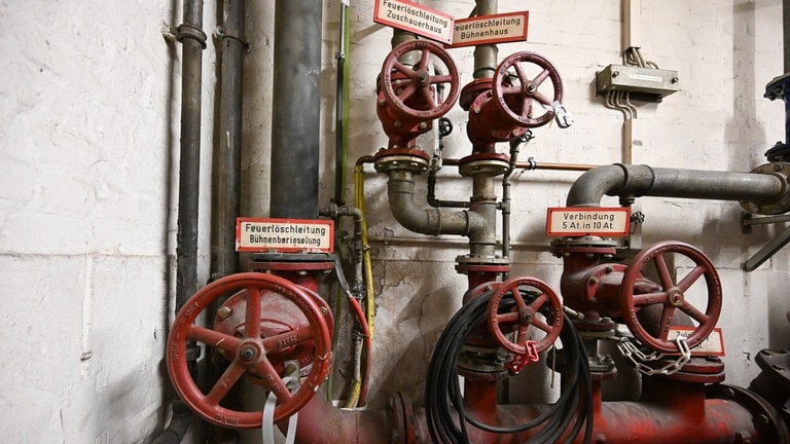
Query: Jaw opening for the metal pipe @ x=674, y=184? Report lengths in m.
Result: about 0.09 m
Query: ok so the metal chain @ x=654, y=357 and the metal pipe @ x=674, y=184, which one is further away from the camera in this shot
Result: the metal pipe
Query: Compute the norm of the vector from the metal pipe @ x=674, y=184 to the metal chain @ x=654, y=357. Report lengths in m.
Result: about 0.60 m
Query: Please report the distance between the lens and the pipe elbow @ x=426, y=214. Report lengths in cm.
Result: about 126 cm
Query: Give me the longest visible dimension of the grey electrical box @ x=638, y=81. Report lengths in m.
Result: about 0.31 m
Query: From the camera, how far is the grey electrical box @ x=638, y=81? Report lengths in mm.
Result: about 1508 mm
